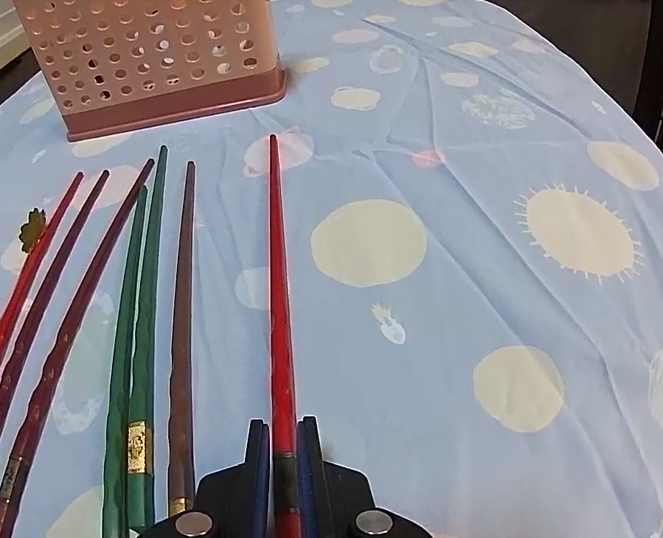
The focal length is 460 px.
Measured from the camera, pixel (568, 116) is 28.6cm away.
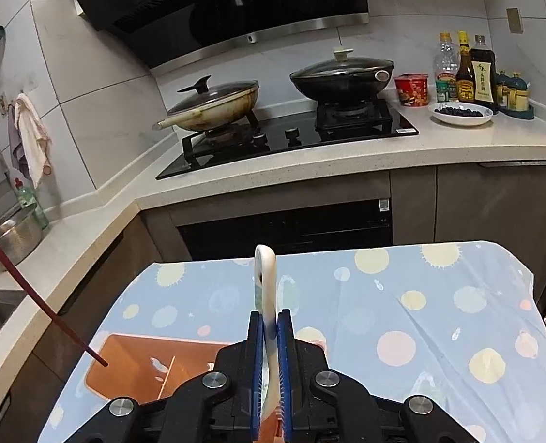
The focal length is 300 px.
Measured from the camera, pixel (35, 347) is 41.8cm away.
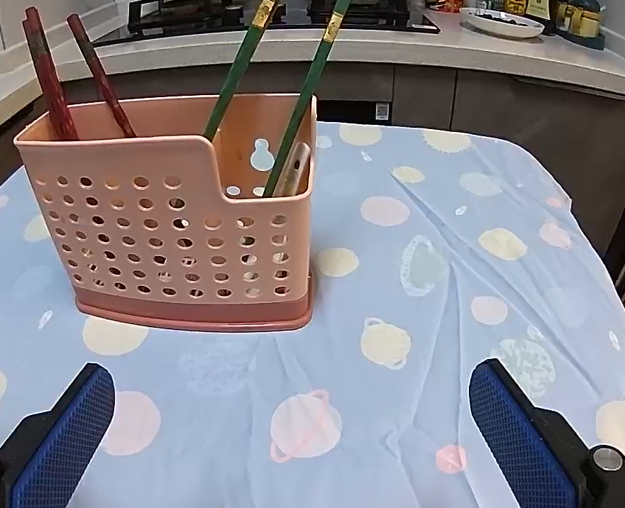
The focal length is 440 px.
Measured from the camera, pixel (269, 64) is 75.4cm away.
